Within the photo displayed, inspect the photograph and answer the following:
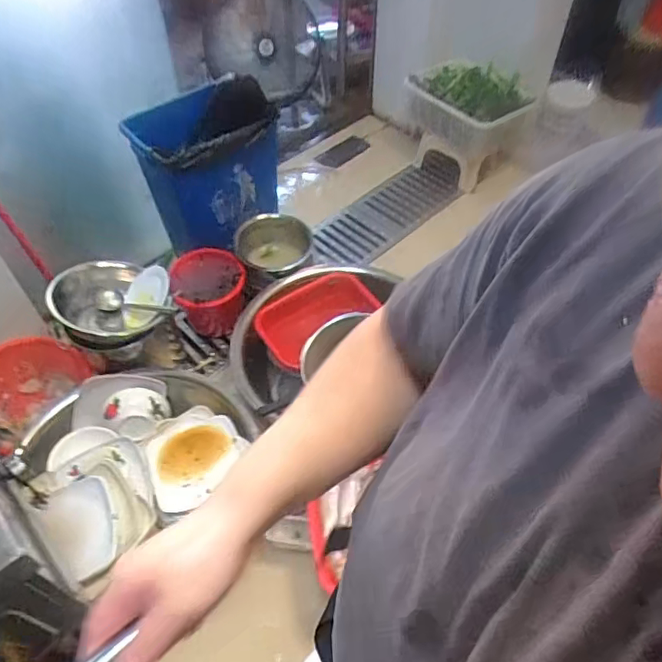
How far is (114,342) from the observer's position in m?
1.410

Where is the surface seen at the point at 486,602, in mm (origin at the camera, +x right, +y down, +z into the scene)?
(77, 134, 268)

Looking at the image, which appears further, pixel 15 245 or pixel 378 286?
pixel 378 286

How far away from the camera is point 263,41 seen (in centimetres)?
193.9

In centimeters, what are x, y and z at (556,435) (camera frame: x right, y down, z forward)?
(10.2, 4.7, 24.6)

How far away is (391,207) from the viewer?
2.041 meters

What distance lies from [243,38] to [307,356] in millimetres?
1138

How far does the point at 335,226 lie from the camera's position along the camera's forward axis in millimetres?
2037

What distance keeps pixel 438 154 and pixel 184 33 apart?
1.021m

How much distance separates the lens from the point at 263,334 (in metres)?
1.615

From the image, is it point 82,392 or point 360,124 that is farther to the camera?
point 360,124

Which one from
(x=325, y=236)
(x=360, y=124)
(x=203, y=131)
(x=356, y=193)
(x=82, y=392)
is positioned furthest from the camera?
(x=356, y=193)

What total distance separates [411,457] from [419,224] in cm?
199.7

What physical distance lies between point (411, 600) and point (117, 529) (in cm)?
112.2

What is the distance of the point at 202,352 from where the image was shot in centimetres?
178.9

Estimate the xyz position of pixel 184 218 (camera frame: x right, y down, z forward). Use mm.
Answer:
(-456, -351, 1688)

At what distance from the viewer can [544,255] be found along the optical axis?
26.8cm

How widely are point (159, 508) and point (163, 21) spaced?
1.392 m

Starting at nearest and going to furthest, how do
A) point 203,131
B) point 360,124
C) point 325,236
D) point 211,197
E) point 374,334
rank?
1. point 374,334
2. point 211,197
3. point 203,131
4. point 325,236
5. point 360,124

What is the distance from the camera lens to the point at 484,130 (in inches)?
90.08

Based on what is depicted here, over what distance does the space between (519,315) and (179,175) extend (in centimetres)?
140.7

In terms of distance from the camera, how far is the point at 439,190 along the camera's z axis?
218.8 centimetres

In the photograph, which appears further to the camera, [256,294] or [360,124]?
[360,124]
